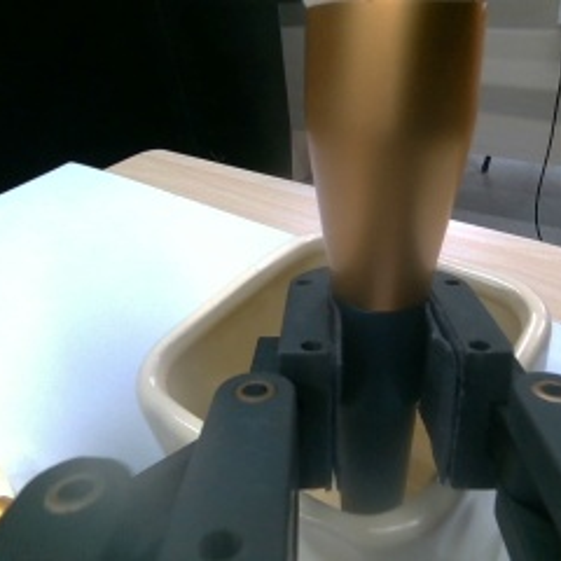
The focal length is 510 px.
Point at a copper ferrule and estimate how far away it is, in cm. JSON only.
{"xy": [393, 50], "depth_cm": 6.4}
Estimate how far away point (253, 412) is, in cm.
6.4
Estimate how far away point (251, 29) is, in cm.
119.4
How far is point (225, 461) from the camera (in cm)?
5.6
